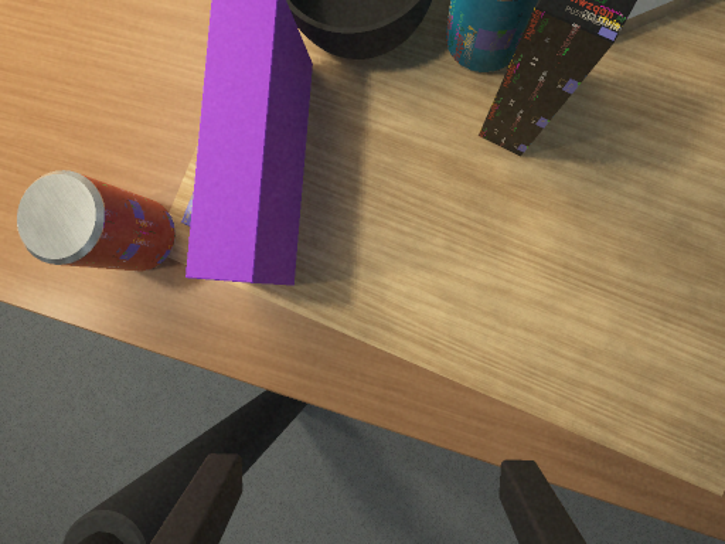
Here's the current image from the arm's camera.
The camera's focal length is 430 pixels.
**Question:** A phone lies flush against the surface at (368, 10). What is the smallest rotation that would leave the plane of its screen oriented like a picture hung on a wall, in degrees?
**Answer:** 90°

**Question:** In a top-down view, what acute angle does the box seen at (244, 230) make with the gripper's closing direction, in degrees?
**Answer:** 86°

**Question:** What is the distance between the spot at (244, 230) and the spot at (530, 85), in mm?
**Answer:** 221 millimetres

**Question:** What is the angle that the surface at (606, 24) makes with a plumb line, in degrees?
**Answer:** 90°

